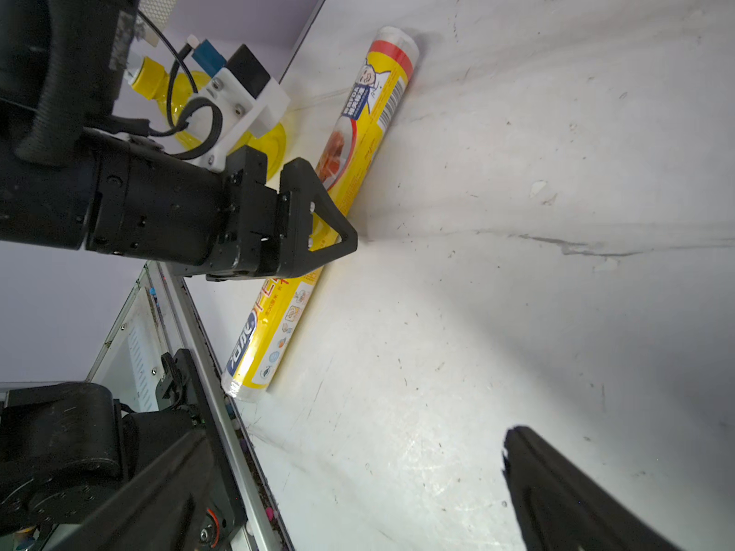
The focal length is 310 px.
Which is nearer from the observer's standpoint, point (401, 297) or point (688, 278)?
point (688, 278)

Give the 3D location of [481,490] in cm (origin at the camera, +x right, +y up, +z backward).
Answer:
(6.2, -11.0, -17.4)

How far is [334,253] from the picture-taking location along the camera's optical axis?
0.213m

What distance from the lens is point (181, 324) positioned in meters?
0.392

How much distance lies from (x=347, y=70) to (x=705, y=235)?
1.018 ft

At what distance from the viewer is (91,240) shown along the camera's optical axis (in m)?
0.136

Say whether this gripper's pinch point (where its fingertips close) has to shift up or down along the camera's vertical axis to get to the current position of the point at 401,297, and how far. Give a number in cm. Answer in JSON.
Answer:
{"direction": "up", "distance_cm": 3.4}

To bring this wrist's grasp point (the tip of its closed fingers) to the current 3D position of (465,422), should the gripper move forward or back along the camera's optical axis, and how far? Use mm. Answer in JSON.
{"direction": "forward", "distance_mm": 89}

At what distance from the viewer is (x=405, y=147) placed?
0.255 m

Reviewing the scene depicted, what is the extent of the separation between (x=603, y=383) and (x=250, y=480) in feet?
0.898

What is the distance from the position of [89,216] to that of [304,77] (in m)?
0.311

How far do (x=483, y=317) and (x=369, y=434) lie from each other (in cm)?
10.9

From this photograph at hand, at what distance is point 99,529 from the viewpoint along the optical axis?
0.197ft

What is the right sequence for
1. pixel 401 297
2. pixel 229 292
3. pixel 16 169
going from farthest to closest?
pixel 229 292
pixel 401 297
pixel 16 169

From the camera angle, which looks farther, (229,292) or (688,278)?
(229,292)

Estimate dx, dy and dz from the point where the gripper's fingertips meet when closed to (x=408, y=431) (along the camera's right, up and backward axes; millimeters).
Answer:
(29, -45, -107)

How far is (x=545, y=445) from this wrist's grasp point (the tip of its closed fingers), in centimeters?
5.1

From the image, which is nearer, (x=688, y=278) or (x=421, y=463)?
(x=688, y=278)

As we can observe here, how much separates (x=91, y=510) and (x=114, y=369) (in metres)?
0.330

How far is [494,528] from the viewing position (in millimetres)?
167

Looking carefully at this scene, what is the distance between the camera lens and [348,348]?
24.3 cm

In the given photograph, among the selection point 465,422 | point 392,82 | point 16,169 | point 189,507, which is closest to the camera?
point 189,507

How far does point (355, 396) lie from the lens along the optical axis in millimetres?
231

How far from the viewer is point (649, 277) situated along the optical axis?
0.506 ft

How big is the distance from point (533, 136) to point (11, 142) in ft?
0.854

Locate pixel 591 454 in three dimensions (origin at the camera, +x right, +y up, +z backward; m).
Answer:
(0.106, -0.079, -0.152)

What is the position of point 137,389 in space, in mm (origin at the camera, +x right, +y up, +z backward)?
(-320, -147, -417)
